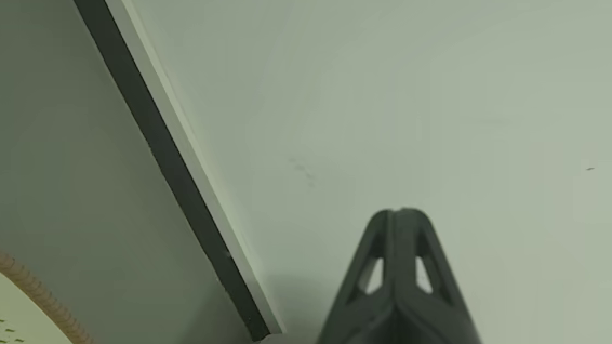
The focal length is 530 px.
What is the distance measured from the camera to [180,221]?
31.94 inches

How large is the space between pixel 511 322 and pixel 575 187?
22.9 cm

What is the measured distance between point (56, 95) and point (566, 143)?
60.0cm

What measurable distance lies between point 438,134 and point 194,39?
0.31 metres

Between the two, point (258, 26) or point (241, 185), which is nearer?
point (258, 26)

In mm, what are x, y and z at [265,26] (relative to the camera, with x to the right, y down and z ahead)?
(-42, -164, 615)

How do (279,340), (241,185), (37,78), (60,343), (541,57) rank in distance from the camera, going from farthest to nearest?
(279,340)
(241,185)
(37,78)
(541,57)
(60,343)

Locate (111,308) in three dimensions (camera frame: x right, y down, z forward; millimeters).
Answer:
(-239, 172, 680)

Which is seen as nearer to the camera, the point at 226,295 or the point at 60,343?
the point at 60,343

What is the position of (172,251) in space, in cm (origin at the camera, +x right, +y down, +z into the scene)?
(-19.0, 11.8, 79.2)

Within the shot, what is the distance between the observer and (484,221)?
682mm

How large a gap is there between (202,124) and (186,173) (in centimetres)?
8.5

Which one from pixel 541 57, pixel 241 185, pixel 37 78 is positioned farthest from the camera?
pixel 241 185

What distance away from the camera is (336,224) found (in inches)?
28.93

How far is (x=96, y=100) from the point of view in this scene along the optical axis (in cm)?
69.4

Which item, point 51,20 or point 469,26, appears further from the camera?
point 51,20

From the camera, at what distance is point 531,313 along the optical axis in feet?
2.33

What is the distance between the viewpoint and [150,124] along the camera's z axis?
716 mm

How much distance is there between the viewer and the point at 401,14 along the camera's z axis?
57.6cm

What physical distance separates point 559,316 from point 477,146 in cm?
29.5

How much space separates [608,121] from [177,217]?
0.61 meters

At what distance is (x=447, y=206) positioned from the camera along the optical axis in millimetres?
683

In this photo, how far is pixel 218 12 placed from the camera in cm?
61.8
